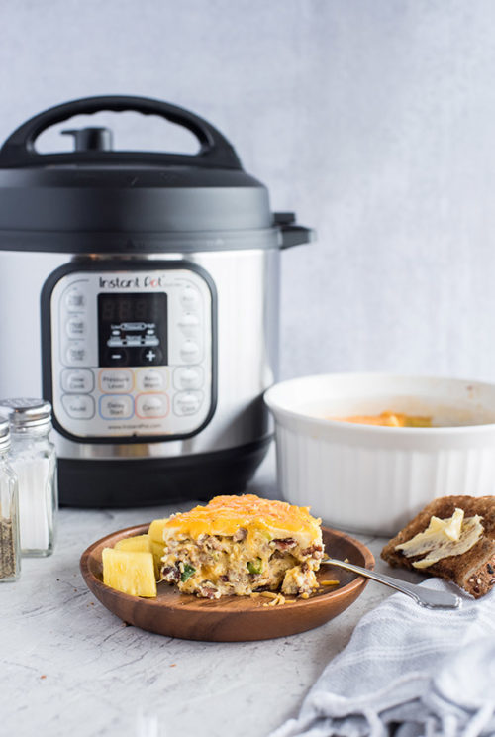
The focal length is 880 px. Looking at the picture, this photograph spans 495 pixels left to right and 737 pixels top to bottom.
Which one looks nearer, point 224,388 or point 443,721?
point 443,721

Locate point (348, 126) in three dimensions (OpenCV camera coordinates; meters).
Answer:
(0.16, -0.39, 1.42)

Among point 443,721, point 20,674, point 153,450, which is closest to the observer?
point 443,721

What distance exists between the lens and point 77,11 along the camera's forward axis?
1319 millimetres

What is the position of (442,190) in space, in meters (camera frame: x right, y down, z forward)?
(0.32, -0.30, 1.46)

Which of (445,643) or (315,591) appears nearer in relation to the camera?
(445,643)

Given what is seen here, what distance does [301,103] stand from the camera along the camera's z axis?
4.62 feet

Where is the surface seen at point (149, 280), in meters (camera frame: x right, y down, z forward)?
(-0.11, -0.09, 0.95)

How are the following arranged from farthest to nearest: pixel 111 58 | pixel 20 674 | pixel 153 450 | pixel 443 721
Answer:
1. pixel 111 58
2. pixel 153 450
3. pixel 20 674
4. pixel 443 721

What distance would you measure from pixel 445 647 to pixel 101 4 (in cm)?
108

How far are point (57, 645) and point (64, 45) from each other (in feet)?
3.13

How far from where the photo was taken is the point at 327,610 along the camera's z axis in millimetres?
717

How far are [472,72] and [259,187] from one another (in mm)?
596

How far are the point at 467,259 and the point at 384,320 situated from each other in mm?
174

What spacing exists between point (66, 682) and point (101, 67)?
0.98 meters

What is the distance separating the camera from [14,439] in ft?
2.88

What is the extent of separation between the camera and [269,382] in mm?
1092

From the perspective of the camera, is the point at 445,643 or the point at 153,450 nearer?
the point at 445,643

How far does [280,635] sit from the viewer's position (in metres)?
0.72

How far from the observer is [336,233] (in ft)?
4.79

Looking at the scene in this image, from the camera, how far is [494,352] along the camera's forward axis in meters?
1.53

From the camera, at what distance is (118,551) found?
0.77 m

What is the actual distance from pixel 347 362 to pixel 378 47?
52 cm
